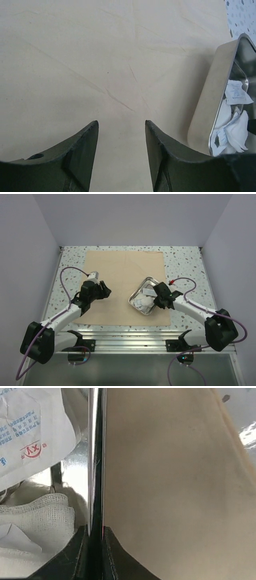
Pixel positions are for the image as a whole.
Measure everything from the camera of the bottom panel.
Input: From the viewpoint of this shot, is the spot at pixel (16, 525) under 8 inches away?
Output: yes
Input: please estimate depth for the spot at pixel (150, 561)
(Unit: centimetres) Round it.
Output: Roughly 19 centimetres from the viewpoint.
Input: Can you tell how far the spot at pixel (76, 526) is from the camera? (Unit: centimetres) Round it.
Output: I'd say 15 centimetres.
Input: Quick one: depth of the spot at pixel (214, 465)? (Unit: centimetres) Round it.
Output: The camera is 16 centimetres from the spot at pixel (214, 465).
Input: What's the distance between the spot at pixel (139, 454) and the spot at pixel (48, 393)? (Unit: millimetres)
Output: 67 millimetres
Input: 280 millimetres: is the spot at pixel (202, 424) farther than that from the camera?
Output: no
